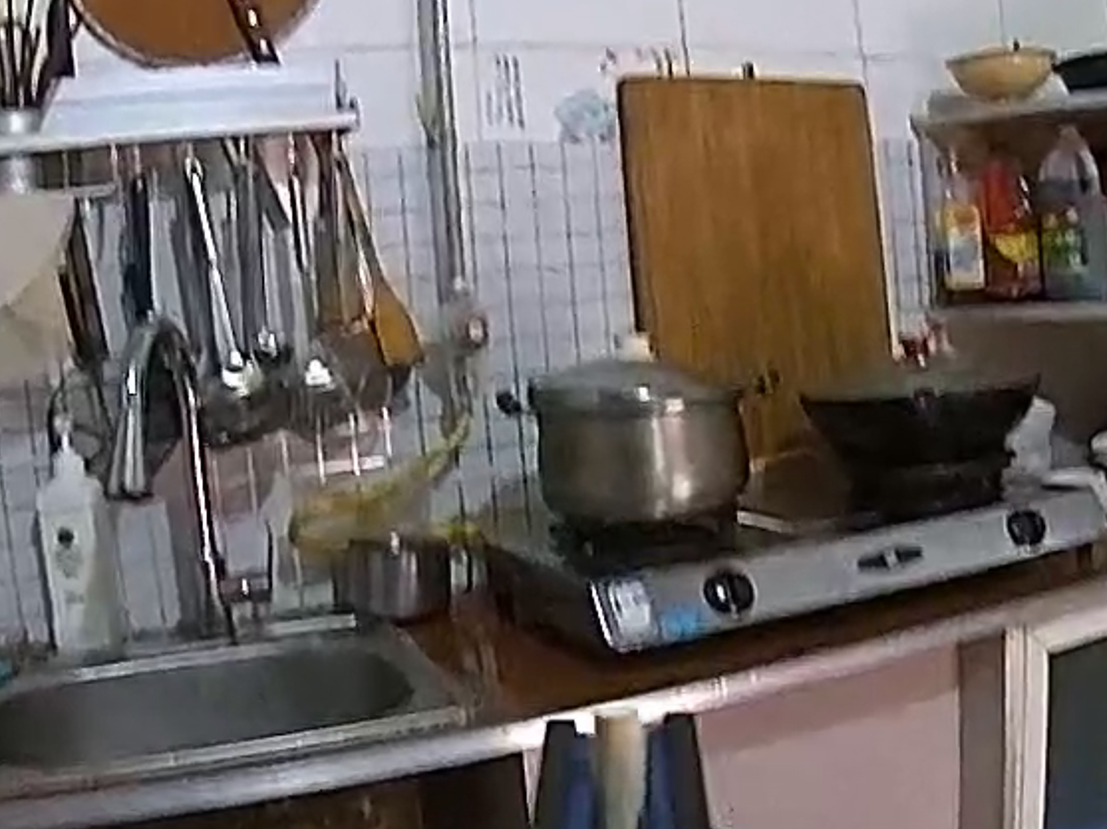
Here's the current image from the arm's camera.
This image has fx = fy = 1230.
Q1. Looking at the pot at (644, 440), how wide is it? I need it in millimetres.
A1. 238 mm

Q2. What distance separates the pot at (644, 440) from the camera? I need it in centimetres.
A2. 132.9 cm

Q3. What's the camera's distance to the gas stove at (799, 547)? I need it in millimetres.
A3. 1312 mm

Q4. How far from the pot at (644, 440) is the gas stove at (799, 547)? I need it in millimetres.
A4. 204 mm

